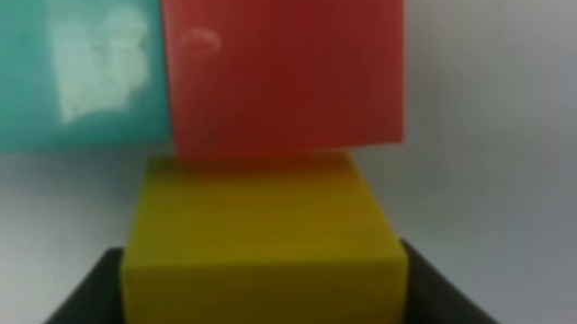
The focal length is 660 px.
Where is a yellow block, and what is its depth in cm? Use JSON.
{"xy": [264, 267], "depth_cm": 9.6}
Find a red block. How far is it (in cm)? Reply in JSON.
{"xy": [281, 27], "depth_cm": 10.6}
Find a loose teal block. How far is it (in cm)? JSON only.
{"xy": [41, 21], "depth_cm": 10.9}
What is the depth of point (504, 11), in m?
0.142
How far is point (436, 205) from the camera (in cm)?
15.1
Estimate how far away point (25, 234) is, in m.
0.155
